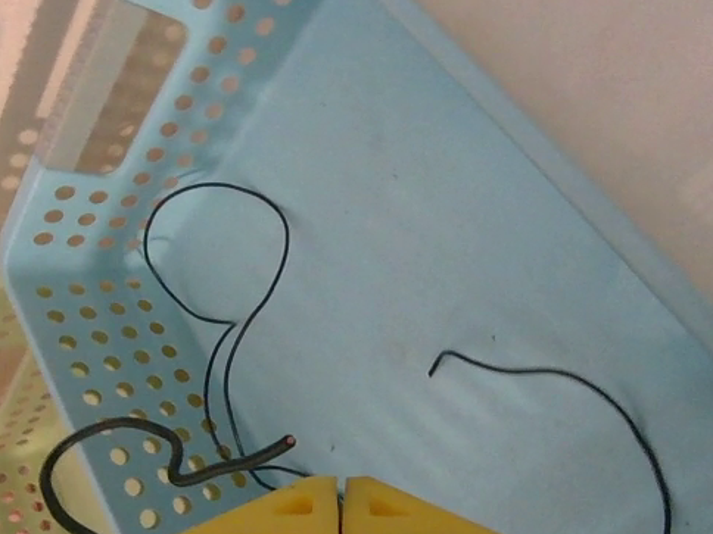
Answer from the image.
(1) What's the camera's distance to the spot at (142, 334)? Measure in mm. Use a full sentence.
Solution: The distance from the camera to the spot at (142, 334) comes out to 285 millimetres.
(2) Estimate the distance that separates the spot at (72, 102) and the spot at (693, 116). Measure in mm. Use a full sentence.
Solution: The 3D distance between the spot at (72, 102) and the spot at (693, 116) comes to 218 millimetres.
(3) i need the depth for the spot at (693, 116)
Measure in mm. Use a full sentence.
Solution: In camera coordinates, the spot at (693, 116) has a depth of 175 millimetres.
(4) At what distance from the camera does the spot at (679, 44) appear? Measure in mm. Use a full sentence.
Solution: The scene depth at the spot at (679, 44) is 177 millimetres.
(5) How far is the spot at (376, 362) from me, looking through this camera? Measure in mm. Use a full sentence.
Solution: From where the picture was taken, the spot at (376, 362) is about 241 millimetres away.
